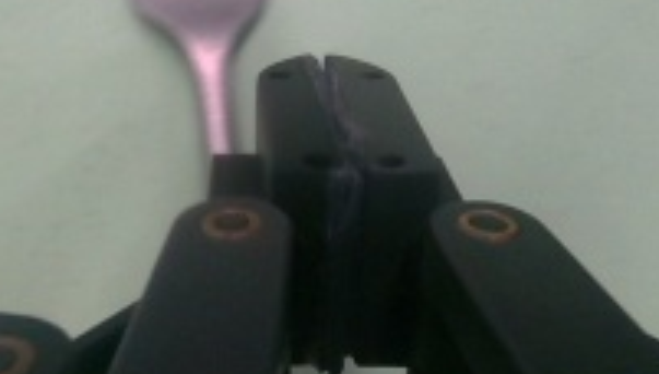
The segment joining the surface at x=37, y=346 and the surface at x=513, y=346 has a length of 4.3 cm.
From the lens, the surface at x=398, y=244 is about 8.6 cm away.
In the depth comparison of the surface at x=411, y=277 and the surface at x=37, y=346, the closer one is the surface at x=37, y=346.
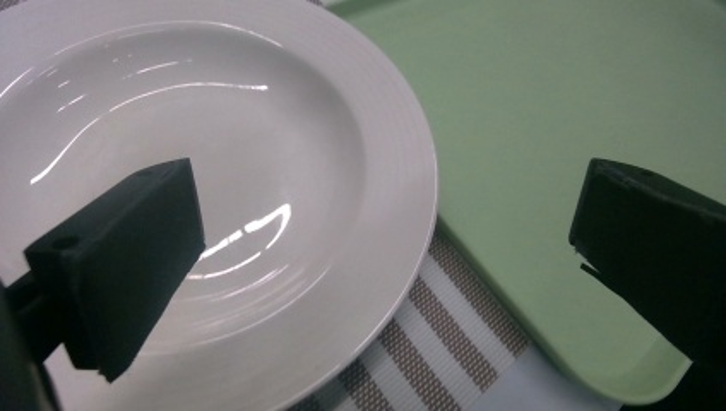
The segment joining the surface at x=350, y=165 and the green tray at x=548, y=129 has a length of 13.7 cm.
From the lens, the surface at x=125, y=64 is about 18.1 cm away.
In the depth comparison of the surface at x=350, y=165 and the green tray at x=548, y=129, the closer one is the surface at x=350, y=165.
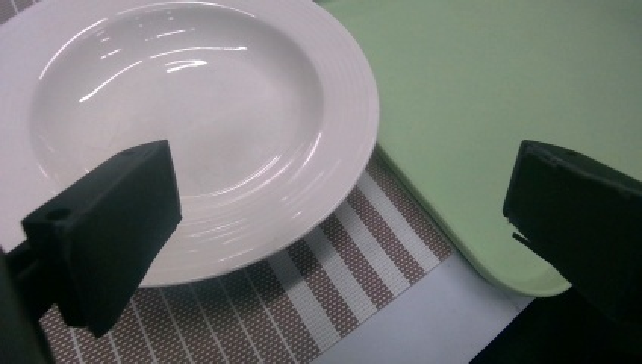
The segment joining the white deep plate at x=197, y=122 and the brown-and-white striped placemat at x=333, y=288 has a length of 12.6 cm.
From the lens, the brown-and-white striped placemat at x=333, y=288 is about 16.8 cm away.
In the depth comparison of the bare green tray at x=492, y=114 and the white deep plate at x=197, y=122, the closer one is the white deep plate.
